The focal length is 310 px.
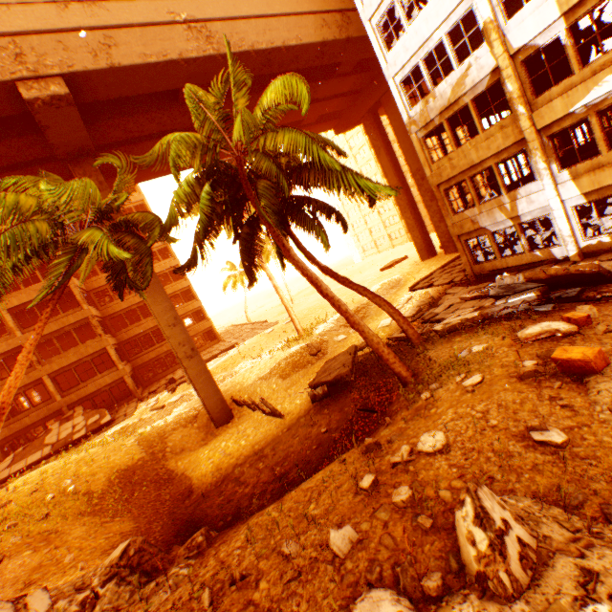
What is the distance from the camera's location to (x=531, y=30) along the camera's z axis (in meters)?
11.1

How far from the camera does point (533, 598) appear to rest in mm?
2885

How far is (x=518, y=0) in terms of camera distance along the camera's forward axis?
15086 millimetres

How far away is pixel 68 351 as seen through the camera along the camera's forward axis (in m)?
26.0

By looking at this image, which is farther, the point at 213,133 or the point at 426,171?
the point at 426,171

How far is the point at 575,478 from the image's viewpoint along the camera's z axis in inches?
153

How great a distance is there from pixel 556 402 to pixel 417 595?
12.7ft

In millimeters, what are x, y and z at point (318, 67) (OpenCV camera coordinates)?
(939, -17348, 22250)

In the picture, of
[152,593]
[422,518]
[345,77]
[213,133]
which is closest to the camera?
[422,518]

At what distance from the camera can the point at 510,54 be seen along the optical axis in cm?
1185

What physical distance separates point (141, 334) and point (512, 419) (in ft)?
114

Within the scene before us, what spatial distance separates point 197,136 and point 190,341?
1117 cm

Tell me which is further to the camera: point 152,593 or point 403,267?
point 403,267

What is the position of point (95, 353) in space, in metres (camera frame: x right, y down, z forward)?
(-18.46, 4.15, 26.80)

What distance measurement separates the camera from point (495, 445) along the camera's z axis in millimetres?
4805

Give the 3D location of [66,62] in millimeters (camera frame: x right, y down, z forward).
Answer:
(-9956, -10115, 12719)

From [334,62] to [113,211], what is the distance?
63.0 ft

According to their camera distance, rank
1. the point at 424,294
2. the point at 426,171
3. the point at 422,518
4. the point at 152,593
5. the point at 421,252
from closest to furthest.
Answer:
the point at 422,518
the point at 152,593
the point at 426,171
the point at 424,294
the point at 421,252

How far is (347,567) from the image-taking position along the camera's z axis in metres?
3.95

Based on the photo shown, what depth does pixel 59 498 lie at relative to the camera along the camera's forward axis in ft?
40.3

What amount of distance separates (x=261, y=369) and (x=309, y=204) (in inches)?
495

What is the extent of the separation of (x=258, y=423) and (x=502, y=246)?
702 inches

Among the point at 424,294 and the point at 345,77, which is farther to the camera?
the point at 345,77
